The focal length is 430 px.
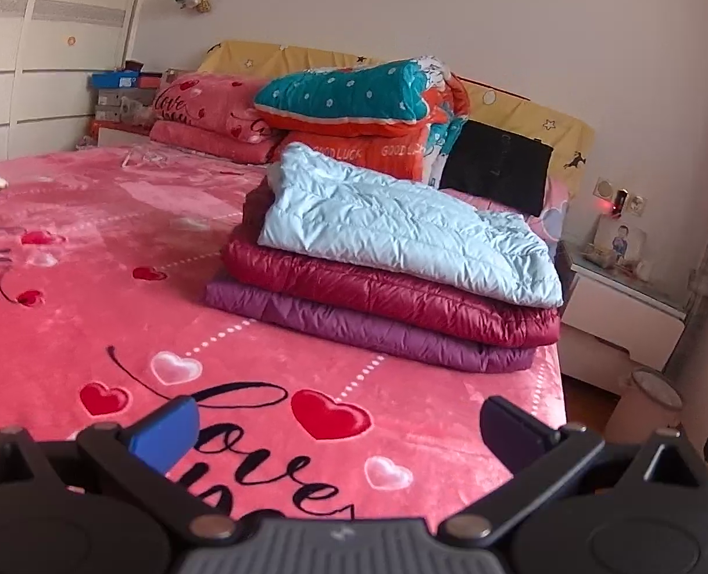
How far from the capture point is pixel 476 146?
1386mm

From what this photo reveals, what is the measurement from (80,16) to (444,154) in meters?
2.10

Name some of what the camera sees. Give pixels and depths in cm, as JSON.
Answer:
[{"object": "dark red jacket", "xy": [374, 292], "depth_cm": 53.2}, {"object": "light blue jacket", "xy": [403, 228], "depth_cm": 52.3}, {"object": "pink bed", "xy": [25, 356], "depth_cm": 35.9}, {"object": "black bag", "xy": [496, 165], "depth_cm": 134.4}, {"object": "purple jacket", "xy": [344, 321], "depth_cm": 55.5}]

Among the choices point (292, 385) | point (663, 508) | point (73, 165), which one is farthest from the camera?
point (73, 165)

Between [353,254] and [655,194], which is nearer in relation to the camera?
[353,254]

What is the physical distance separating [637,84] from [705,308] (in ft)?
3.13

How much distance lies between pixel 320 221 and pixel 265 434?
0.829 ft

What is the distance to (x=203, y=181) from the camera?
1155 millimetres

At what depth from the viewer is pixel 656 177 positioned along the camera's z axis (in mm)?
1466

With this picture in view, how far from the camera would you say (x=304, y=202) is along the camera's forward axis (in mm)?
515

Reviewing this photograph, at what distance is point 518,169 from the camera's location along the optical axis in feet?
4.42

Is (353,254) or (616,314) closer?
(353,254)

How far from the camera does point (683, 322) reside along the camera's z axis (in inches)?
50.60

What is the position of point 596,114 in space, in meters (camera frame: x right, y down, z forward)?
(1.003, -0.717, 1.485)

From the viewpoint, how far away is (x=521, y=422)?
0.11 m

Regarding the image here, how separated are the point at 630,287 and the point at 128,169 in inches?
67.94

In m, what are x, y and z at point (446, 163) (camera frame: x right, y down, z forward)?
(0.305, -0.405, 1.367)

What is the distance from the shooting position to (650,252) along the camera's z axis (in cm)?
156.7
